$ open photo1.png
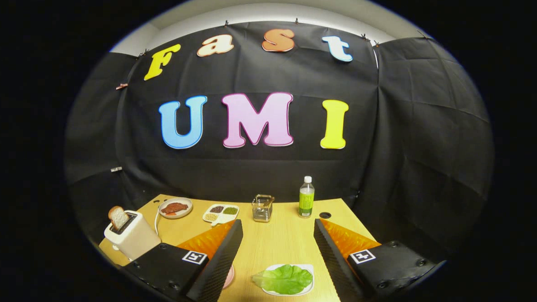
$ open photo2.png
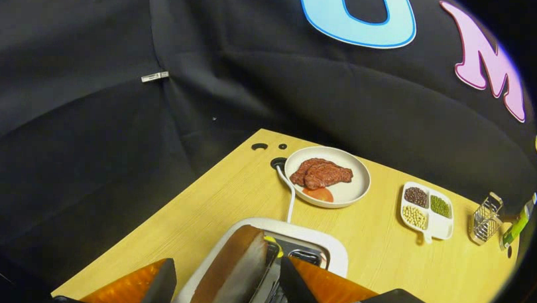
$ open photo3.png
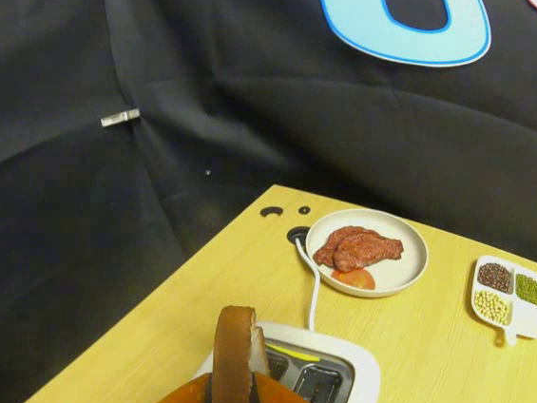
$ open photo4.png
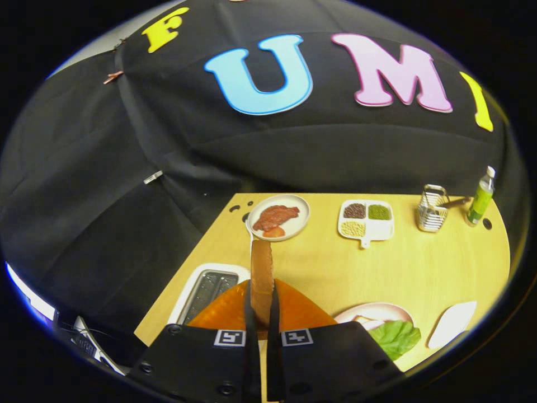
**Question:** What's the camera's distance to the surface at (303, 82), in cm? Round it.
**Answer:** 42

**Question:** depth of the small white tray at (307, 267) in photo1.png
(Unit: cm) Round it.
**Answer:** 29

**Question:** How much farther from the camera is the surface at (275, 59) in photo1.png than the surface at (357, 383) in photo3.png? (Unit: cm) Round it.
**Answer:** 54

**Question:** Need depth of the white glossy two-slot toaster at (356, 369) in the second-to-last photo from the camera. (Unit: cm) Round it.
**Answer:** 17

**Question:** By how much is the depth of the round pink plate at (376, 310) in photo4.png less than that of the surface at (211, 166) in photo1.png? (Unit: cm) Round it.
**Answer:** 53

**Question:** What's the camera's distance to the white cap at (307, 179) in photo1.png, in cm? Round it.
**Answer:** 56

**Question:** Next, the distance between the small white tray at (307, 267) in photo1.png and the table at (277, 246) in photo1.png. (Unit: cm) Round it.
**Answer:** 15

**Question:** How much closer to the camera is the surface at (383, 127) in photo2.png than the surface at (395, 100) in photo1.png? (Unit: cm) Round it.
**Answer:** 9

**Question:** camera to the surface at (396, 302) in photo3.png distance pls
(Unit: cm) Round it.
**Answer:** 41

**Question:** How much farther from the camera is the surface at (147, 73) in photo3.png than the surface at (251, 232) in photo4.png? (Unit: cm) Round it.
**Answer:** 12

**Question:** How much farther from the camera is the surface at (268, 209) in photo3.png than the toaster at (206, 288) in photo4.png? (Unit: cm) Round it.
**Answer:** 42

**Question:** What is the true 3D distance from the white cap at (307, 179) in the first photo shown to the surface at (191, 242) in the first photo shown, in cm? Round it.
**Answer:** 53

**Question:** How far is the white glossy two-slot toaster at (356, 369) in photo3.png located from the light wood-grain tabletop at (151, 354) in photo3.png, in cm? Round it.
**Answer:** 30

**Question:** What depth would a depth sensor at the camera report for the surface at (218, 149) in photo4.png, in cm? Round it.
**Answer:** 69

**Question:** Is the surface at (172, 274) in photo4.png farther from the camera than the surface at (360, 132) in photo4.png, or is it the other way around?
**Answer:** surface at (172, 274) in photo4.png

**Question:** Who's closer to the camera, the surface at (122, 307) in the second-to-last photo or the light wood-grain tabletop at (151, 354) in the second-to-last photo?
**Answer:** light wood-grain tabletop at (151, 354) in the second-to-last photo

